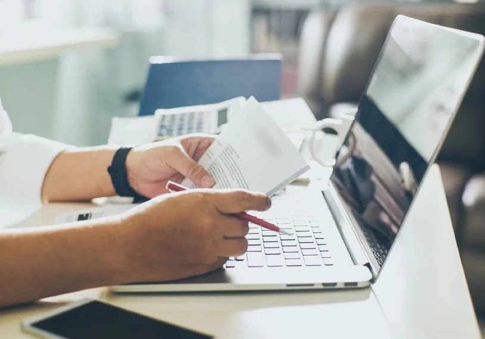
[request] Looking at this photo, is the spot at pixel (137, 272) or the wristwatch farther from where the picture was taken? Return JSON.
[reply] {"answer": "wristwatch"}
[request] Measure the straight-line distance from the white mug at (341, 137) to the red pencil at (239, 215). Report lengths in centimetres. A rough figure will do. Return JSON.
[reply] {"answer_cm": 39}
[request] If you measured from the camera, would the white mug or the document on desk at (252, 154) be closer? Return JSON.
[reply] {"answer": "document on desk"}
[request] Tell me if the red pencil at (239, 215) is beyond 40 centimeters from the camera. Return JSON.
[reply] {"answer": true}
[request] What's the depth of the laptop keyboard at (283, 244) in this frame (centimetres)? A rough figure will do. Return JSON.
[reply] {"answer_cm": 85}
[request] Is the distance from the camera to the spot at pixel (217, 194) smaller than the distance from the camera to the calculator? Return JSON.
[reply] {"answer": true}
